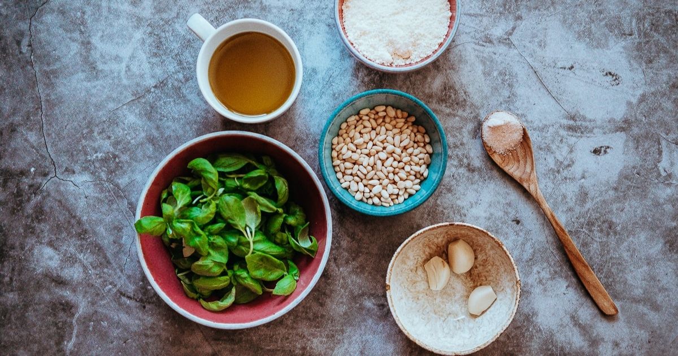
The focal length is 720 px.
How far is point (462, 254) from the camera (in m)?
0.654
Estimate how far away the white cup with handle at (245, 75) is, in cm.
61.1
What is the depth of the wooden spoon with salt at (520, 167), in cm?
67.1
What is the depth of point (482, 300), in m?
0.651
